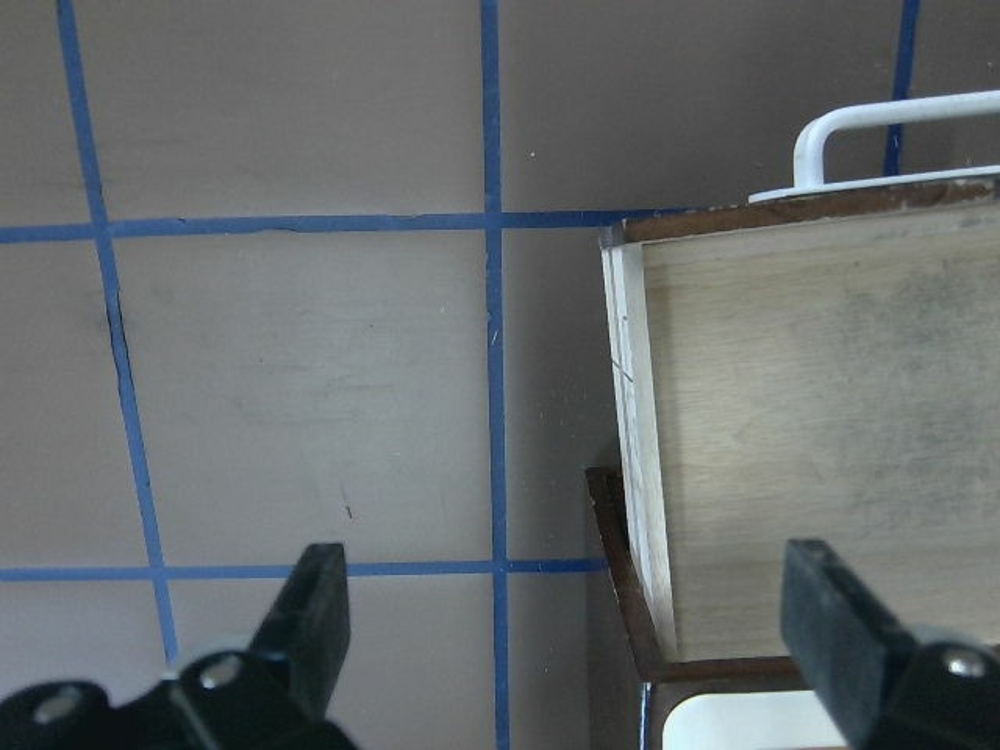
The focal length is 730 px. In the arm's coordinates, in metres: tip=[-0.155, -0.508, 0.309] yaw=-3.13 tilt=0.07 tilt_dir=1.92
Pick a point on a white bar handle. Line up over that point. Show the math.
White bar handle: at (957, 105)
Where the gripper would land: (530, 303)
Error right in the picture ≈ 0.171 m
Error up in the picture ≈ 0.103 m
Picture right, in the arm's axes = (cos(yaw), sin(yaw)) = (cos(-3.13), sin(-3.13)) = (-1.000, -0.012)
Picture up, in the arm's axes = (-sin(yaw), cos(yaw)) = (0.012, -1.000)
Move = error right * picture right + error up * picture up = 0.171 * (-1.000, -0.012) + 0.103 * (0.012, -1.000) = (-0.170, -0.105) m
New position = tip + move = (-0.155, -0.508) + (-0.170, -0.105) = (-0.325, -0.613) m
Length of the move = sqrt((-0.170)^2 + (-0.105)^2) = 0.200 m
Already lined up (within 0.02 m)? 0.200 >= 0.02, so no
